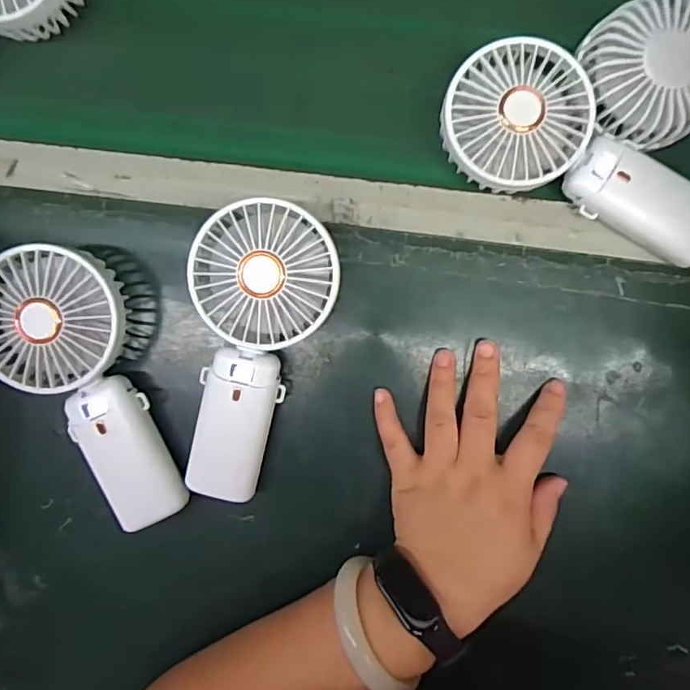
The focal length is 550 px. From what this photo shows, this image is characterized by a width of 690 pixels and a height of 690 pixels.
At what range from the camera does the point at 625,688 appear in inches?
14.59

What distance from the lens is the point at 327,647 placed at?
0.324 m

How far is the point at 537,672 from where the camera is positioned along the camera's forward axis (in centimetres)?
34.7

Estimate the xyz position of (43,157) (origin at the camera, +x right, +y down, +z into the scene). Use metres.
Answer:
(-0.205, -0.128, 0.365)

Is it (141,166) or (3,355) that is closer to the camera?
(3,355)

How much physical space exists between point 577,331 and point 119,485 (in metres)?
0.304

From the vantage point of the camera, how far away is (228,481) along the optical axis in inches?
13.47

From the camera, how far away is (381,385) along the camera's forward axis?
0.365 m

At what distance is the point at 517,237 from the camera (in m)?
0.364

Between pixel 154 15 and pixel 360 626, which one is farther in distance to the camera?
pixel 154 15

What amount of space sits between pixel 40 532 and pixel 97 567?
0.045 meters

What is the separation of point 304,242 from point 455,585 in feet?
0.687

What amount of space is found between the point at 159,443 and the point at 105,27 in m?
0.290

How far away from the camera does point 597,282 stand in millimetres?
356

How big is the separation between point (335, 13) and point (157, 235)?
0.201 metres

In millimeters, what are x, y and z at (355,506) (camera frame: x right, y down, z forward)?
(7, 106, 371)

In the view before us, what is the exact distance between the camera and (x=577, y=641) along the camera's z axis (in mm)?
365

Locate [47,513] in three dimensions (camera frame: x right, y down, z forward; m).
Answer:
(-0.199, 0.112, 0.371)

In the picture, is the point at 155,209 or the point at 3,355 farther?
the point at 155,209

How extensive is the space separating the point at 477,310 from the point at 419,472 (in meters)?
0.110

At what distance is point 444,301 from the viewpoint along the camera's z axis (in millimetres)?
362
